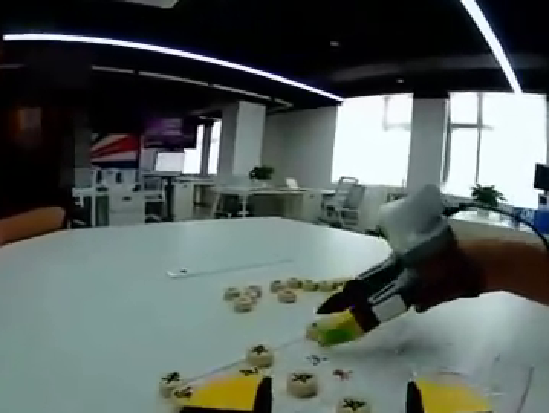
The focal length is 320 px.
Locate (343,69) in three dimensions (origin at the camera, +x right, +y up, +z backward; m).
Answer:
(1.025, 2.209, -4.764)

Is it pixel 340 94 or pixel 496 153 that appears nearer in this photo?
pixel 496 153

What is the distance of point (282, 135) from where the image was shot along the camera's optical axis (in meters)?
6.962

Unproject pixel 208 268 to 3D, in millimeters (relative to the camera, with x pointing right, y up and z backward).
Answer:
(-131, -119, -617)

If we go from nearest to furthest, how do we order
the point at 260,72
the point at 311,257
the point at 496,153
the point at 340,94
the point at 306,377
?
the point at 306,377 → the point at 311,257 → the point at 496,153 → the point at 260,72 → the point at 340,94

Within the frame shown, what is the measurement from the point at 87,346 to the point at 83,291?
0.588 feet

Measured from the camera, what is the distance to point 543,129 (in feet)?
10.638

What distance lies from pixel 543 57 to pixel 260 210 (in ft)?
14.295

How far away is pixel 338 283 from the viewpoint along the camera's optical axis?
52.5 cm

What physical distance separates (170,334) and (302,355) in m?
0.154

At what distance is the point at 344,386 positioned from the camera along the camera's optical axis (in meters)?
0.254

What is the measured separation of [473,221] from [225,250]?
198.4 centimetres

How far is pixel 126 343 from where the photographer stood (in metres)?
0.309

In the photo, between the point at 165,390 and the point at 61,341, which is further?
the point at 61,341

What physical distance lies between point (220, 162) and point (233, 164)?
0.347 m

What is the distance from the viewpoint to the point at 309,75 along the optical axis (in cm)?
520.5

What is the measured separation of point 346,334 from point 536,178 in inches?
167.63

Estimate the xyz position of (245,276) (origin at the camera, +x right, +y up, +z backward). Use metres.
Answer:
(-0.055, -0.126, -0.583)

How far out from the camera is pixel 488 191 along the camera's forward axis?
2666 millimetres

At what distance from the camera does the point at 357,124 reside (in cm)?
567.4

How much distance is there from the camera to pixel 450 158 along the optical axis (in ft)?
14.334

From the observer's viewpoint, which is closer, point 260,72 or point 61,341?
point 61,341

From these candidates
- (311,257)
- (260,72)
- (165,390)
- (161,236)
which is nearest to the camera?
(165,390)
